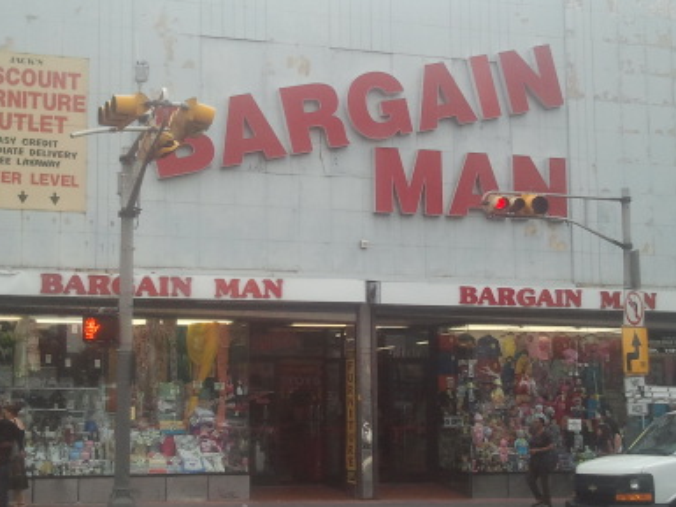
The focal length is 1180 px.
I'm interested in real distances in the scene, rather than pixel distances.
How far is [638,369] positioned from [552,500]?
14.4ft

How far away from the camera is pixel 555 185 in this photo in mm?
23232

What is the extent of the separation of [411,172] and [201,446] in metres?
6.47

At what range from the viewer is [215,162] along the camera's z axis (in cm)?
2131

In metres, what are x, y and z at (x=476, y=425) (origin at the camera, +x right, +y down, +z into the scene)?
(2.68, 3.33, 22.80)

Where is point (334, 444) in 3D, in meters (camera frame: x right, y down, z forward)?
(-0.07, 3.89, 23.89)

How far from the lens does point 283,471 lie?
77.5 feet

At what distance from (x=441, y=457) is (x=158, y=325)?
6.71 m

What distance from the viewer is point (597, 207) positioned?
926 inches

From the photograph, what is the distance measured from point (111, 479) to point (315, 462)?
5004 millimetres

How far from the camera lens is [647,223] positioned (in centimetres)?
2391

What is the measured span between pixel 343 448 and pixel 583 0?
1024cm

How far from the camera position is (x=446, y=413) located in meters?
23.6

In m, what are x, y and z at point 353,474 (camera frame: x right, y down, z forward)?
(0.29, 4.11, 21.81)

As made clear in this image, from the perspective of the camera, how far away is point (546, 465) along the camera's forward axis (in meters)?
20.5

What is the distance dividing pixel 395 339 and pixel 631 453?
8390mm

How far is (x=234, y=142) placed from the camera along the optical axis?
839 inches

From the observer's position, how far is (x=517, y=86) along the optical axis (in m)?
23.2
